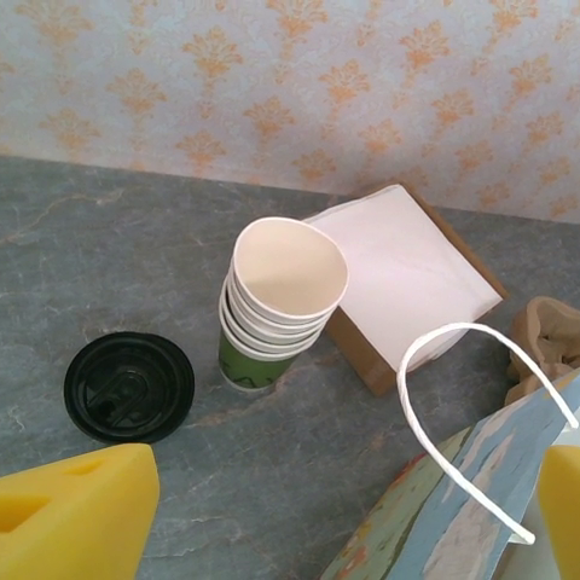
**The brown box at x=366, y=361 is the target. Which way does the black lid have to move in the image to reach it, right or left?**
right

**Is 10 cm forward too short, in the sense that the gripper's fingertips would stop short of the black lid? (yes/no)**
Yes.

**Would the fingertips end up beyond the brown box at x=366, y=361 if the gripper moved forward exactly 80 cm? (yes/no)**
Yes.

